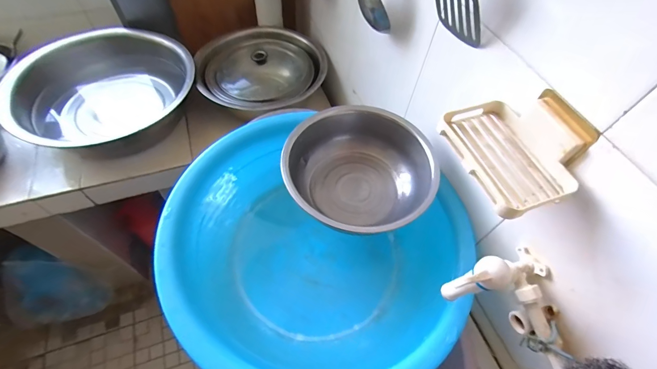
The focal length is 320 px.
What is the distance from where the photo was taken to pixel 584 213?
0.312 m

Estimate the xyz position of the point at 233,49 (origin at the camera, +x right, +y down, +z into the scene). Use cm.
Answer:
(-26.2, -37.2, 87.8)

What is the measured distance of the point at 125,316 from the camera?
123.1 centimetres

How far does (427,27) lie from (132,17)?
2.852ft

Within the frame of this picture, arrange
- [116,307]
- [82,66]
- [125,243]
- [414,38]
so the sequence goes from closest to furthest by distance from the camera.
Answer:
[414,38]
[82,66]
[125,243]
[116,307]

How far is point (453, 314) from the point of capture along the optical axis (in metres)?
0.397

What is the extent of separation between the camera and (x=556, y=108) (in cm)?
31.2

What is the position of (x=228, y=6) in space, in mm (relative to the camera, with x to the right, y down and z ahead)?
(-305, -541, 967)

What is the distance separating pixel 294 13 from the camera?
3.465ft

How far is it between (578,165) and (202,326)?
0.451 metres

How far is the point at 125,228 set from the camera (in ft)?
3.576

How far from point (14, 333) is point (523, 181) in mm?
1614

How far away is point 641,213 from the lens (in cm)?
27.0

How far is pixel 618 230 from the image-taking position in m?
0.288

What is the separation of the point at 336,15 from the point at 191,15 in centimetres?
46.2

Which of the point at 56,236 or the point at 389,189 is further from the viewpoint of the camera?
the point at 56,236

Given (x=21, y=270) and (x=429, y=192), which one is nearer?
(x=429, y=192)

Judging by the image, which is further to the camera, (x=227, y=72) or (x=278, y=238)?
(x=227, y=72)

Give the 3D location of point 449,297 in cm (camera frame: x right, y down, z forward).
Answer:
(13.9, 13.0, 36.5)

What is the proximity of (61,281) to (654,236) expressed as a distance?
4.498 ft

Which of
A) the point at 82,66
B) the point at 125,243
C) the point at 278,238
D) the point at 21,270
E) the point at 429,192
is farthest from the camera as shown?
the point at 125,243

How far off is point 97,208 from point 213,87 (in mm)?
438

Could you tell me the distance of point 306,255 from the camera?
55.3cm
